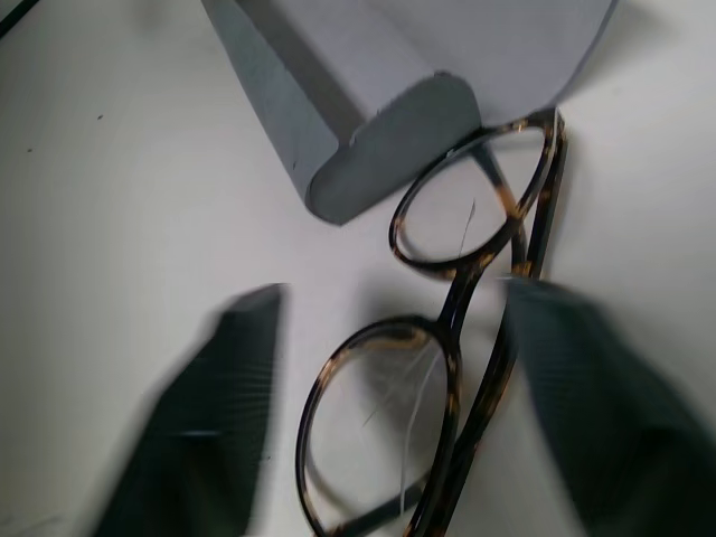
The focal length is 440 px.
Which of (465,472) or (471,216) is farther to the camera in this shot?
(471,216)

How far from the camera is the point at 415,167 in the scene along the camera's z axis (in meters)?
0.141

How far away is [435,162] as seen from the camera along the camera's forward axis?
0.145 meters

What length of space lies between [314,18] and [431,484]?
7.86 inches

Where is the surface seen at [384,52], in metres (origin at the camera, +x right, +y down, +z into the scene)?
(0.013, -0.090, 0.184)

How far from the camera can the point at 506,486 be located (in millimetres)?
101

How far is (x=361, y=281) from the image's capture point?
13.8cm

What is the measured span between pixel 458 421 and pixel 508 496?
1.9 centimetres

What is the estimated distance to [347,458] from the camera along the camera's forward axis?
0.116 metres

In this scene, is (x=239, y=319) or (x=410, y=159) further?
(x=410, y=159)

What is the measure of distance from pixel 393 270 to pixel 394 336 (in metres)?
0.022

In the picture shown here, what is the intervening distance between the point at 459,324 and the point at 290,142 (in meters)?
0.074

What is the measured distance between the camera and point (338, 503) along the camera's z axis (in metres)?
0.112

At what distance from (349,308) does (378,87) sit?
93mm

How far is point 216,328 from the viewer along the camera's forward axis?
84mm

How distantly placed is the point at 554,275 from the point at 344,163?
0.066 m

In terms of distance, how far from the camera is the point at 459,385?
11.2cm

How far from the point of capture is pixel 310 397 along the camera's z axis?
12.2cm

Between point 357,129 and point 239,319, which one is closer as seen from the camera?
point 239,319

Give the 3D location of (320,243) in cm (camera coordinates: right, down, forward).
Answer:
(-1.1, -0.8, 14.9)

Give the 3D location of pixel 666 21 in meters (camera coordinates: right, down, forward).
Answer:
(0.104, -0.082, 0.146)
